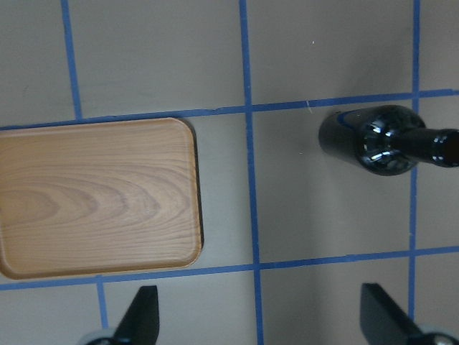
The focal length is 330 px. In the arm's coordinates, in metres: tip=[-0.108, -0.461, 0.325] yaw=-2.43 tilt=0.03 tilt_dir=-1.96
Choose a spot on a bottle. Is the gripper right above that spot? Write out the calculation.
Bottle: pixel (386, 139)
Going straight down, the gripper lands at: (235, 189)
Gap right in the image ≈ 0.142 m
Gap up in the image ≈ 0.071 m
Image right, in the arm's axes = (cos(yaw), sin(yaw)) = (cos(-2.43), sin(-2.43)) = (-0.757, -0.653)
Image up, in the arm's axes = (-sin(yaw), cos(yaw)) = (0.653, -0.757)
Move = gap right × image right + gap up × image up = 0.142 × (-0.757, -0.653) + 0.071 × (0.653, -0.757) = (-0.061, -0.146) m
New position = tip + move = (-0.108, -0.461) + (-0.061, -0.146) = (-0.169, -0.607) m
Length of the move = √((-0.061)² + (-0.146)²) = 0.158 m
Lined up (within 0.02 m)? 0.158 ≥ 0.02, so no
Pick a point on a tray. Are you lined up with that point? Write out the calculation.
Tray: pixel (99, 198)
Going straight down, the gripper lands at: (235, 189)
Gap right in the image ≈ -0.204 m
Gap up in the image ≈ -0.007 m
Image right, in the arm's axes = (cos(yaw), sin(yaw)) = (cos(-2.43), sin(-2.43)) = (-0.757, -0.653)
Image up, in the arm's axes = (-sin(yaw), cos(yaw)) = (0.653, -0.757)
Move = gap right × image right + gap up × image up = -0.204 × (-0.757, -0.653) + (-0.007) × (0.653, -0.757) = (0.150, 0.139) m
New position = tip + move = (-0.108, -0.461) + (0.150, 0.139) = (0.042, -0.322) m
Length of the move = √(0.150² + 0.139²) = 0.205 m
Lined up (within 0.02 m)? 0.205 ≥ 0.02, so no
